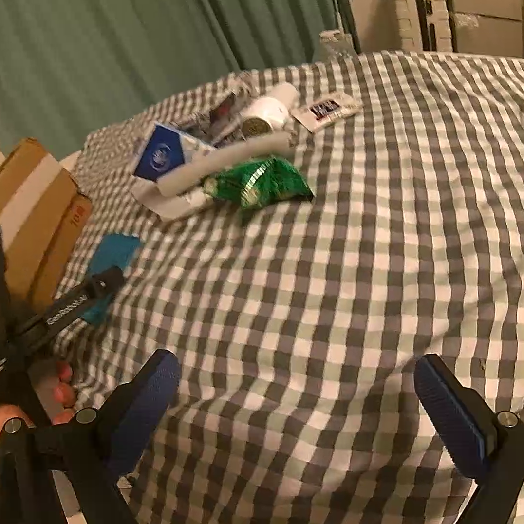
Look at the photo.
the green packet @ (261, 182) grip opening = 1.4 in
depth at the small sachet @ (325, 110) = 11.0 in
distance from the small sachet @ (325, 110) to the white bottle @ (266, 112) = 2.6 in
nearest pick (the green packet @ (261, 182), the pack @ (116, 253)) = the green packet
estimated 3D distance, the pack @ (116, 253) to the green packet @ (261, 182) = 6.9 in
